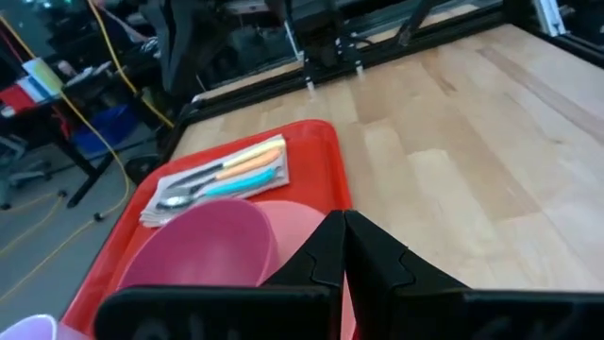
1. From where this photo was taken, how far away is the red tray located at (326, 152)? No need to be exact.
0.46 m
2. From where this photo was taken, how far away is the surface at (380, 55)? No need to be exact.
0.63 m
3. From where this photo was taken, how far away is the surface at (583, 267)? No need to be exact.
0.24 m
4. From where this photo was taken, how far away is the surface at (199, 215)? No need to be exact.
0.32 m
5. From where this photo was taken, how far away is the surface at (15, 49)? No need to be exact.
2.85 m
